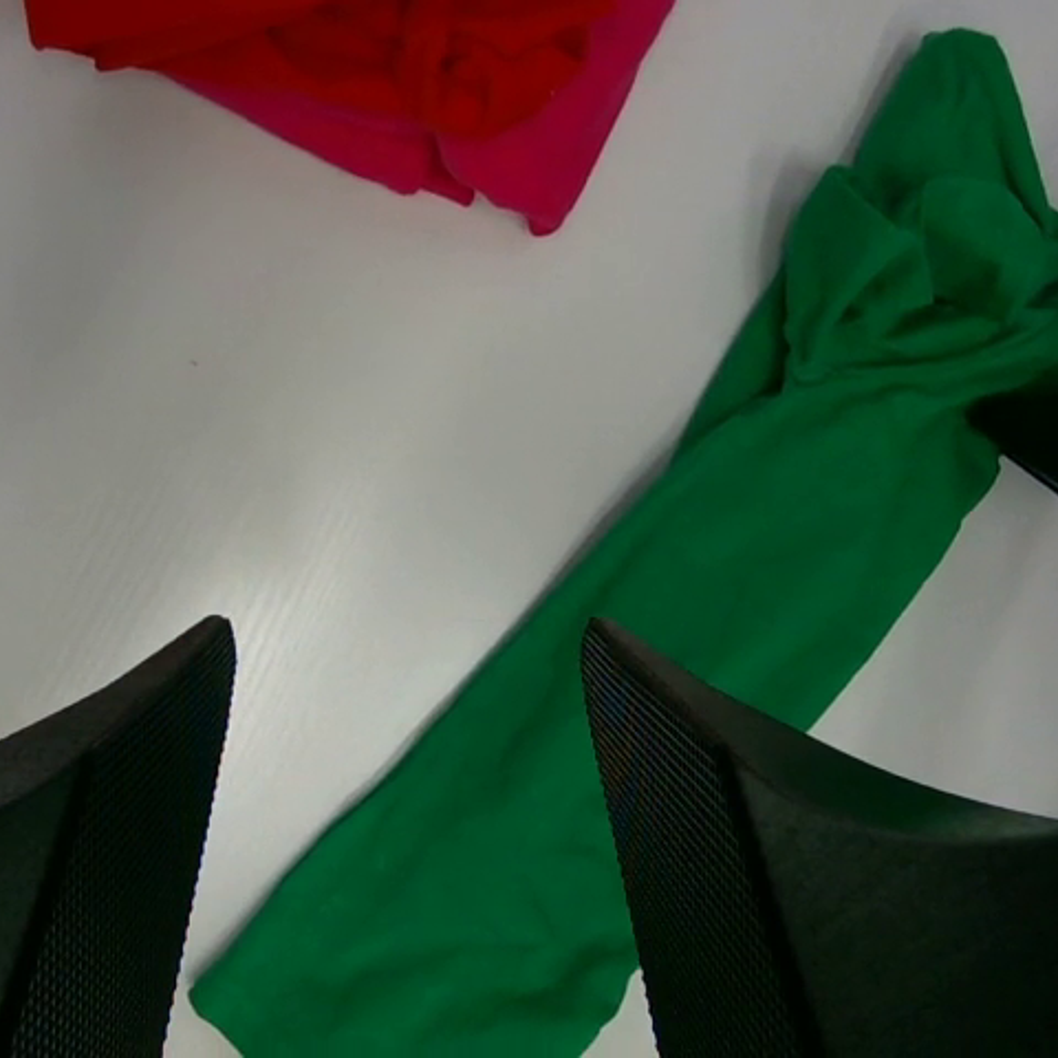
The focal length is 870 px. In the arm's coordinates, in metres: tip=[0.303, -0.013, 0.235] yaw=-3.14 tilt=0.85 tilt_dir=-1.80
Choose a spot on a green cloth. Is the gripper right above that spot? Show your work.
Green cloth: at (450, 924)
Going straight down, the gripper lands at: (275, 546)
Error right in the image ≈ 0.077 m
Error up in the image ≈ -0.172 m
Image right, in the arm's axes = (cos(yaw), sin(yaw)) = (cos(-3.14), sin(-3.14)) = (-1.000, -0.002)
Image up, in the arm's axes = (-sin(yaw), cos(yaw)) = (0.002, -1.000)
Move = error right × image right + error up × image up = 0.077 × (-1.000, -0.002) + (-0.172) × (0.002, -1.000) = (-0.077, 0.172) m
Goal = tip + move = (0.303, -0.013) + (-0.077, 0.172) = (0.226, 0.159) m
Length of the move = √((-0.077)² + 0.172²) = 0.188 m
Lined up (within 0.02 m)? 0.188 ≥ 0.02, so no
